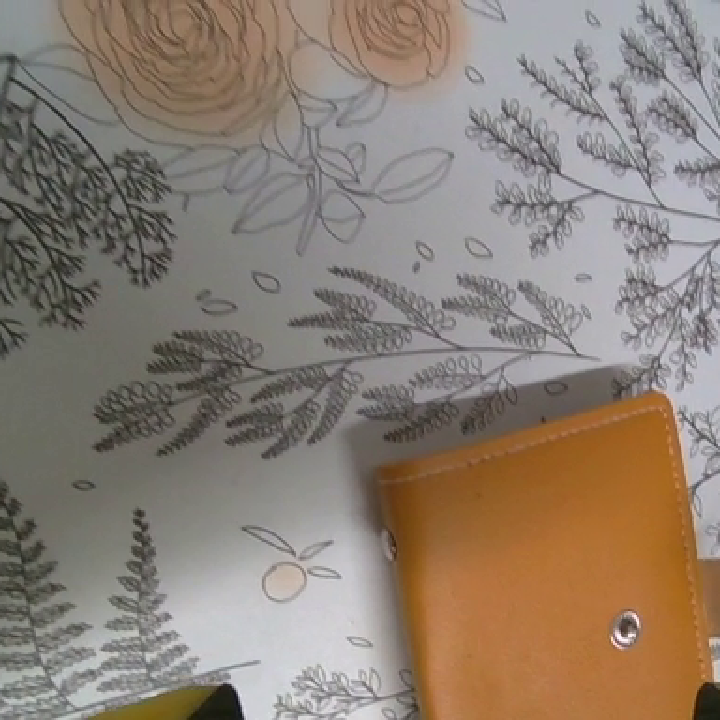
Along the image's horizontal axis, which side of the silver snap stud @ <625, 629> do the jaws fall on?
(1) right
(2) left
(2)
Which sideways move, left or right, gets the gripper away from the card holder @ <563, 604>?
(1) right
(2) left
(2)
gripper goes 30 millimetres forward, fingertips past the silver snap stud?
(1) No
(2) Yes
(1)
